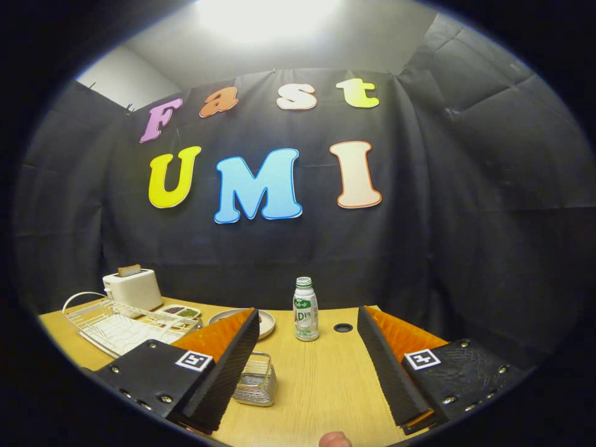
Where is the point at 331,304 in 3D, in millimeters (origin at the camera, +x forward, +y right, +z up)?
(683, 121, -340)

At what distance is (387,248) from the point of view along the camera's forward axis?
683 millimetres

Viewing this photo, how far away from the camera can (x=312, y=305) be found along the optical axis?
1.456 feet

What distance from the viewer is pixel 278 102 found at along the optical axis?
0.791m

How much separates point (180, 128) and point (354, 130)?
862mm

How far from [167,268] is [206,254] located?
23.3 cm

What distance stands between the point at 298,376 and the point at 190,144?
106.8cm

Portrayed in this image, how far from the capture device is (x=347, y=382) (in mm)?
262

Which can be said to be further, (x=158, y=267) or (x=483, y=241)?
(x=158, y=267)

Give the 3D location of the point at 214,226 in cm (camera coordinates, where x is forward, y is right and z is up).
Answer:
(75.7, -33.0, -1.0)

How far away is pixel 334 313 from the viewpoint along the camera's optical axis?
62.9 cm

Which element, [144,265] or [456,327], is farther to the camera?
[144,265]

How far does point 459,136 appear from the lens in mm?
478

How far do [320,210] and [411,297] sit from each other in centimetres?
53.4

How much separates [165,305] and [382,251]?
2.936 ft

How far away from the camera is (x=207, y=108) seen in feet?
2.712

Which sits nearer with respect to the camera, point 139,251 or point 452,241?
point 452,241

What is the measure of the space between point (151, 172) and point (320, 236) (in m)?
0.917

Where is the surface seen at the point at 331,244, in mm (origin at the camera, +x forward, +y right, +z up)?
(702, 118, -86)

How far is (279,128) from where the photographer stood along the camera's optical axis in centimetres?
77.2

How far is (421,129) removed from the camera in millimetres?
665

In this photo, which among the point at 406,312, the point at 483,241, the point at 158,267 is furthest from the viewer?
the point at 158,267

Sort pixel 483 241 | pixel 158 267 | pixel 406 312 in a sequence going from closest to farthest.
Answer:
pixel 483 241 → pixel 406 312 → pixel 158 267
